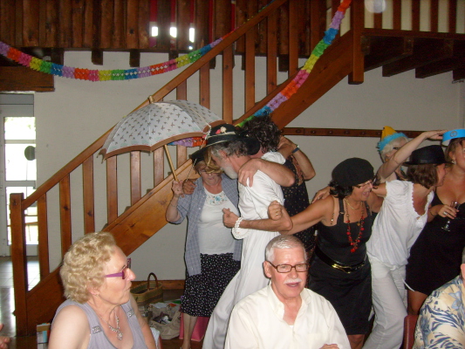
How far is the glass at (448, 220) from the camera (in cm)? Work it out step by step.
Edges: (458, 204), (445, 230)
True size: about 18.6 cm
Apparent size = sqrt((458 - 445)^2 + (230 - 204)^2) = 29 px
Focal length: about 470 px
Depth = focal length * true size / apparent size = 470 * 18.6 / 29 = 301.4 cm
